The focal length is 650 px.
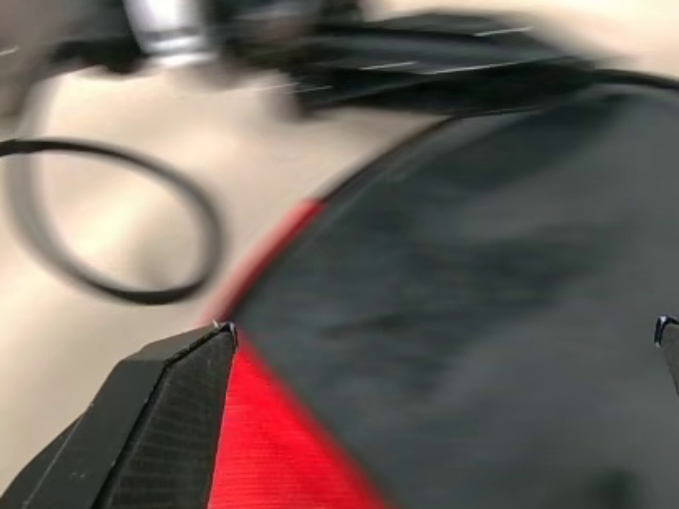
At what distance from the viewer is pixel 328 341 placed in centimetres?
19.2

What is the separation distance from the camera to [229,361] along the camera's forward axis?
0.103 meters

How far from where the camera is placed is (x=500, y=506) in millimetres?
149

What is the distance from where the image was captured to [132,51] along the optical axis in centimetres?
19.0

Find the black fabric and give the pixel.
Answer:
(549,336)

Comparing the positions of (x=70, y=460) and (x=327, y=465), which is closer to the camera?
(x=70, y=460)

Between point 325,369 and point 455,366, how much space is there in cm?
3.8

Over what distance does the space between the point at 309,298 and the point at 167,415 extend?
13.0 cm

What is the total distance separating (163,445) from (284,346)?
4.91 inches

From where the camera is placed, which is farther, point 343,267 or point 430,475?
point 343,267

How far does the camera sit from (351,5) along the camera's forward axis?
19.1 cm

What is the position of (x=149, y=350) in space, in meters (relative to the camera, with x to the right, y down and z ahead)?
(-0.025, 0.013, 0.086)

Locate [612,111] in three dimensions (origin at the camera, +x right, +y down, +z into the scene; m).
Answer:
(0.087, -0.046, 0.205)

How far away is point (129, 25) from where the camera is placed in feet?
0.607

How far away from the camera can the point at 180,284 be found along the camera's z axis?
0.760 ft

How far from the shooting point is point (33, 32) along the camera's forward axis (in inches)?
7.39

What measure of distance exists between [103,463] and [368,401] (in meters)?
0.118

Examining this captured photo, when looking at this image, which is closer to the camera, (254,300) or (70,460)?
(70,460)
